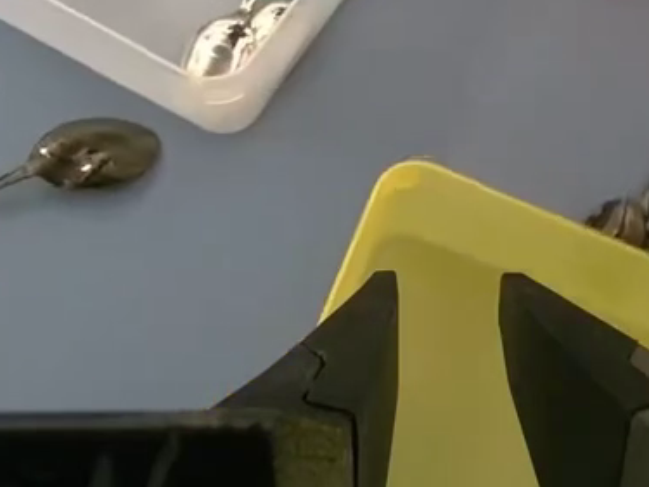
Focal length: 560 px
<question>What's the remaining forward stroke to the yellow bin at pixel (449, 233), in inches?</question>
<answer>Still 6.2 inches.</answer>
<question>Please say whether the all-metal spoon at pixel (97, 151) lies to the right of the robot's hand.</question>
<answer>nope</answer>
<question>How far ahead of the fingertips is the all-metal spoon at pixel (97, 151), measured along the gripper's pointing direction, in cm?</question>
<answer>Around 16.8 centimeters forward.</answer>
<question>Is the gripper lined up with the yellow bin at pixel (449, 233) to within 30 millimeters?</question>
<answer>nope</answer>
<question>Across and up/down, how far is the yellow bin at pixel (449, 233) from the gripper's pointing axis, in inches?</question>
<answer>Go 0.5 inches right and 2.2 inches down.</answer>
